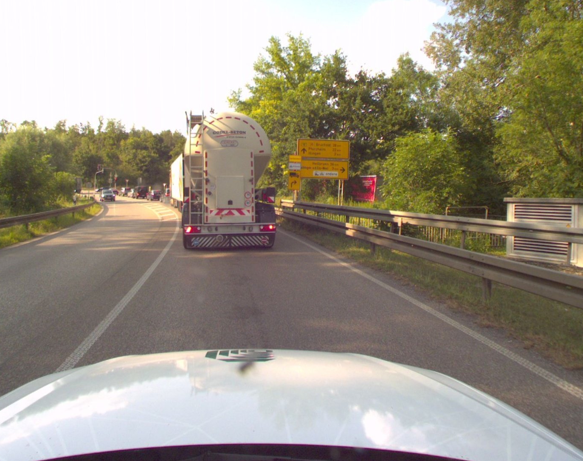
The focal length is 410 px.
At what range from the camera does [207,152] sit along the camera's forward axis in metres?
10.8

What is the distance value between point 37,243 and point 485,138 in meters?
32.8

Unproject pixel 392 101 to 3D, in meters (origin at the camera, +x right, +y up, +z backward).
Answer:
(6.78, 8.78, -29.00)

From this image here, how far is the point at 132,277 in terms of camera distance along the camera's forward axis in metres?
7.09

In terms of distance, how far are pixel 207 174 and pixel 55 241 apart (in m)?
5.92

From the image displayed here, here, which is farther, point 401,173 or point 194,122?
point 401,173

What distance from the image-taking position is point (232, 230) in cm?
1078

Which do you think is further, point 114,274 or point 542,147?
point 542,147

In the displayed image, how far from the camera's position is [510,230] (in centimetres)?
981

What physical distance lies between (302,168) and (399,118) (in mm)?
10450

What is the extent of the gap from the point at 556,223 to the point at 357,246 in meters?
4.61

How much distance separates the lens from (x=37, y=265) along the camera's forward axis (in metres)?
8.28

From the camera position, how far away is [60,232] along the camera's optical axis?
15432 mm

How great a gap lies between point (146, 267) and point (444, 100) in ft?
138

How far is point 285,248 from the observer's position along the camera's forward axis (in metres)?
11.3

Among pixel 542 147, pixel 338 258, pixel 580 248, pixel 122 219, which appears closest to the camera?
pixel 338 258

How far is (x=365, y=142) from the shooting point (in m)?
28.5

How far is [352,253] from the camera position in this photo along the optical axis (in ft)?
33.0

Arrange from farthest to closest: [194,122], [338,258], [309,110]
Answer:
[309,110] > [194,122] > [338,258]

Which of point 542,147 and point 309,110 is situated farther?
point 309,110

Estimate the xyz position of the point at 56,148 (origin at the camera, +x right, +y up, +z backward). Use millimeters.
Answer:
(-29251, 9975, -46866)

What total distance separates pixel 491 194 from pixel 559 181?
63.6 feet

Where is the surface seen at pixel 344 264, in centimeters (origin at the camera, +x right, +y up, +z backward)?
(105, -70, -912)
